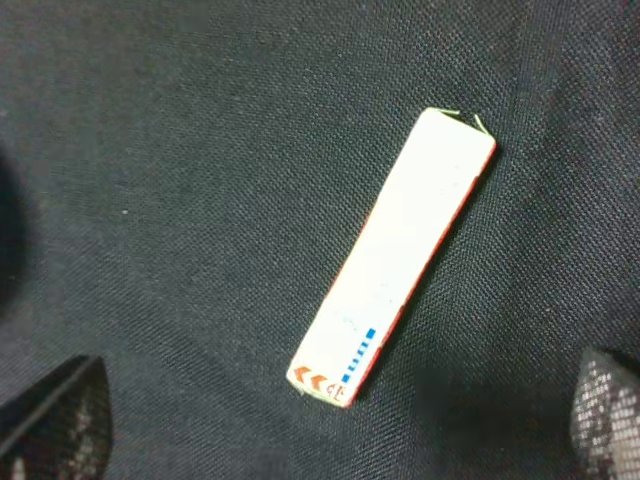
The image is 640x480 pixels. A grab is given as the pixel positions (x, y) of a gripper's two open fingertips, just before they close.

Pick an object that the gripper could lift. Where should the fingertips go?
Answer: [[331, 229], [442, 286]]

